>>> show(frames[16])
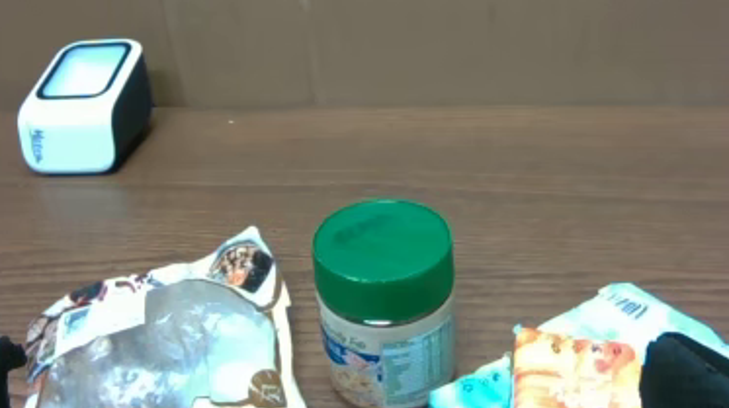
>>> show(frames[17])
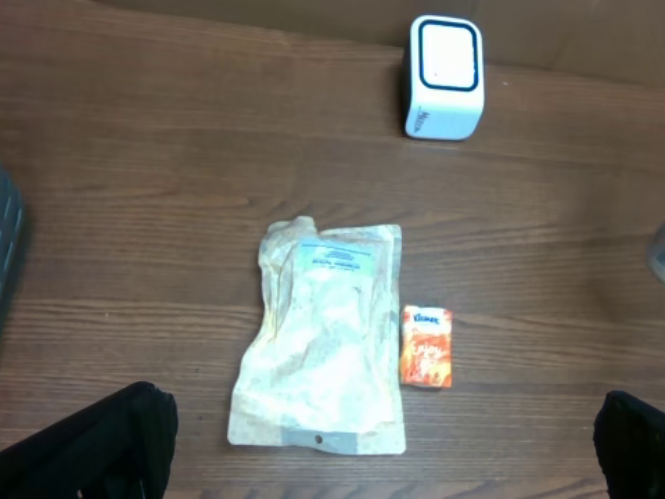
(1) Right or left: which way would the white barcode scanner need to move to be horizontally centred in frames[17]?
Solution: left
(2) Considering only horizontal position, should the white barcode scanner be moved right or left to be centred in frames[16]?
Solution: right
